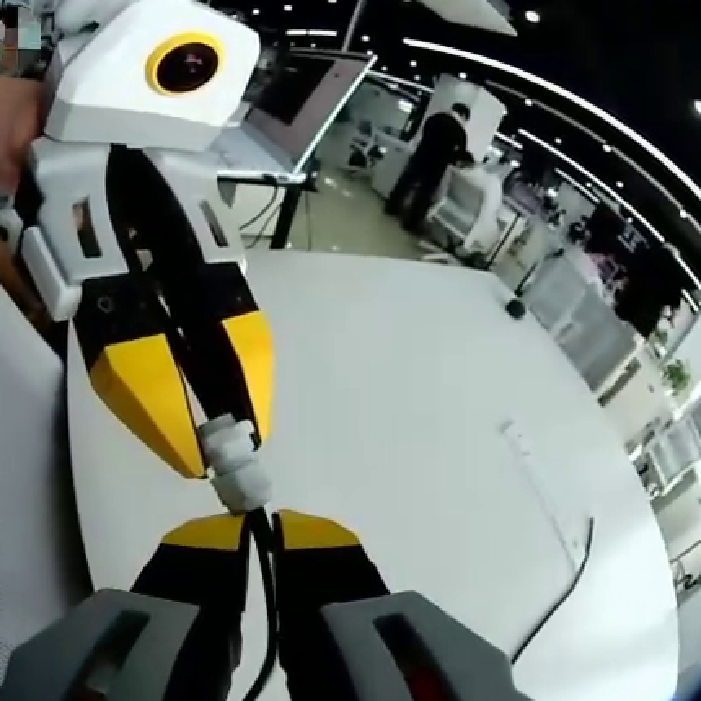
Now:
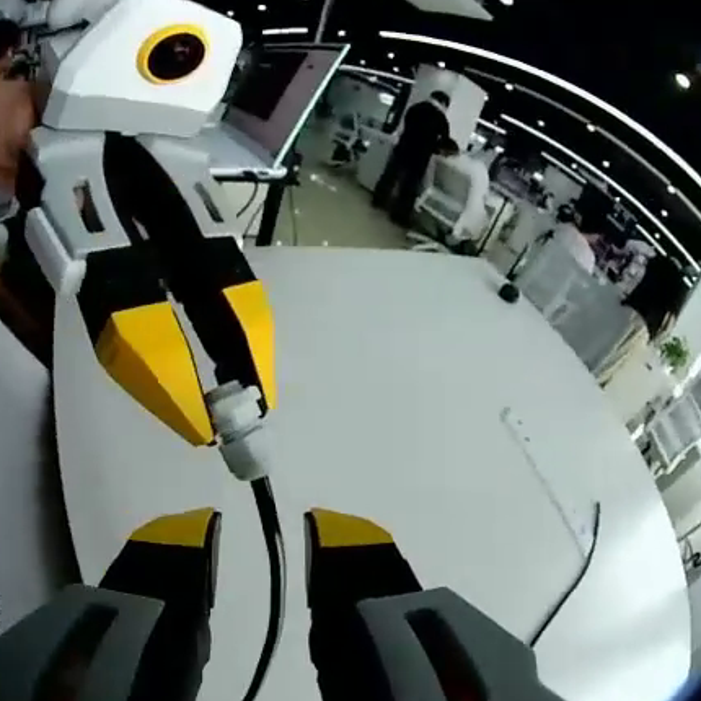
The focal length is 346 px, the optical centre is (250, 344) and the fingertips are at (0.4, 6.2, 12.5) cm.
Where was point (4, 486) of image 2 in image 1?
[16, 478]
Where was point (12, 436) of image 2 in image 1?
[25, 427]
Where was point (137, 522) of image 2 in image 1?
[167, 527]
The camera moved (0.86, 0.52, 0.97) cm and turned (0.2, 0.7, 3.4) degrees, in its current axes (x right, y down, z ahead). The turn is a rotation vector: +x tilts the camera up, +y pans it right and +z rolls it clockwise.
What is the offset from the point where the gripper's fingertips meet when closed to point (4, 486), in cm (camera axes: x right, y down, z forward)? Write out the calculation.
Same point in image 1: (16, 478)
Lens distortion: too large to triangulate
Depth ≈ 21.4 cm
Right of the camera ≈ -20.3 cm
Down from the camera ≈ 11.7 cm
Offset = (right, down, depth) - fingertips = (-20.3, 11.7, 21.4) - (0.4, 6.2, 12.5) = (-20.7, 5.5, 8.9) cm
Between the fingers? no
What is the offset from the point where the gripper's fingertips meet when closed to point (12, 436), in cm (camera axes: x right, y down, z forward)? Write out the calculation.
Same point in image 1: (25, 427)
Lens distortion: too large to triangulate
Depth ≈ 24.9 cm
Right of the camera ≈ -21.4 cm
Down from the camera ≈ 8.2 cm
Offset = (right, down, depth) - fingertips = (-21.4, 8.2, 24.9) - (0.4, 6.2, 12.5) = (-21.8, 2.0, 12.4) cm
Between the fingers? no
